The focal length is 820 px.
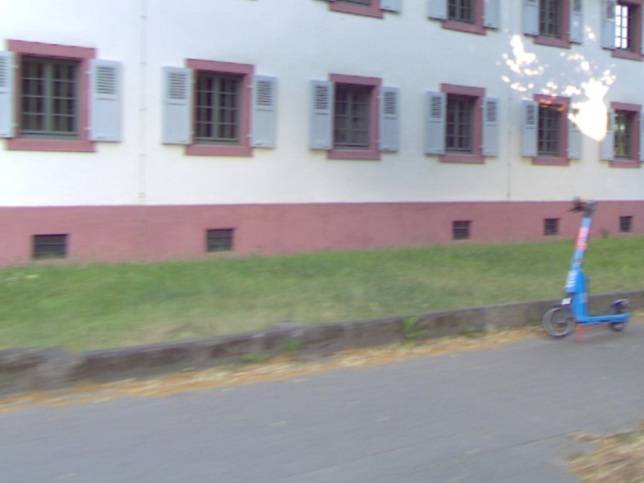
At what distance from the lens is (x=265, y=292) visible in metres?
8.85

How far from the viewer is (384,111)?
57.7 feet

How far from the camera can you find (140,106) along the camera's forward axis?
1487cm

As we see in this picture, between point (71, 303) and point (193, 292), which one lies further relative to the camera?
point (193, 292)

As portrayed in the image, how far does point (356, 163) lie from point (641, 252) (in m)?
6.17

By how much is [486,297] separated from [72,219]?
8.37 meters

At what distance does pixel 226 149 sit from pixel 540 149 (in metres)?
8.82

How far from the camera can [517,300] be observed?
7.72m

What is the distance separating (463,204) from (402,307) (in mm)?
11270

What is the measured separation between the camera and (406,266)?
37.1 ft

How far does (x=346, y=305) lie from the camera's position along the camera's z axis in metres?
8.10

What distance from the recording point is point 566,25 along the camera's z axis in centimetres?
2055

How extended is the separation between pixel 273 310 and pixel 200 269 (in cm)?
359

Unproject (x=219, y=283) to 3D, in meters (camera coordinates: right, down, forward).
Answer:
(-1.12, 0.44, 9.38)

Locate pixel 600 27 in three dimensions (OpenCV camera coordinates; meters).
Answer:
(7.55, -5.57, 21.16)

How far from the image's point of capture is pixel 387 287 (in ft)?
30.2

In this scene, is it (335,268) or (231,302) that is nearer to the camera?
(231,302)

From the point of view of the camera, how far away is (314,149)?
1680cm

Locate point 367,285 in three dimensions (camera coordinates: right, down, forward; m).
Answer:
(0.54, 0.48, 9.33)

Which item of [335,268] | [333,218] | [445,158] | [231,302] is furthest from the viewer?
[445,158]

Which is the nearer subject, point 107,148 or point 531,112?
point 107,148

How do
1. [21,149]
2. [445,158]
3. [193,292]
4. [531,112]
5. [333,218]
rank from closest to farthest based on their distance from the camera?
[193,292], [21,149], [333,218], [445,158], [531,112]

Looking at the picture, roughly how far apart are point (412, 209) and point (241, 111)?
14.9 ft
